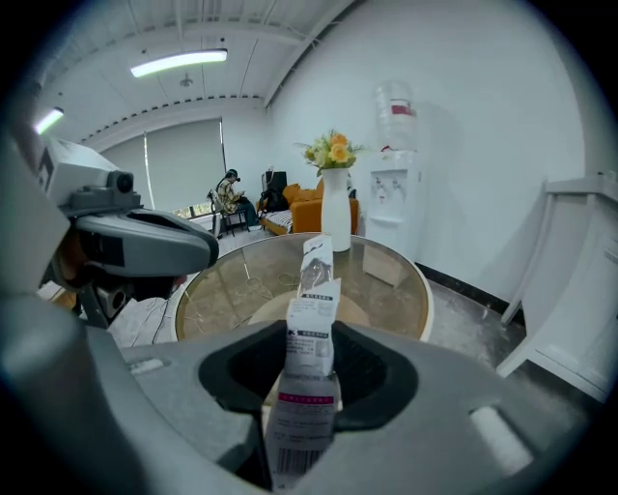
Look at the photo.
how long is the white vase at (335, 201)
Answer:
Probably 237 mm.
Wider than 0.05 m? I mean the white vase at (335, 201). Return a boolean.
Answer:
True
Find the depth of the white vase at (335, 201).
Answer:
Its depth is about 396 mm.
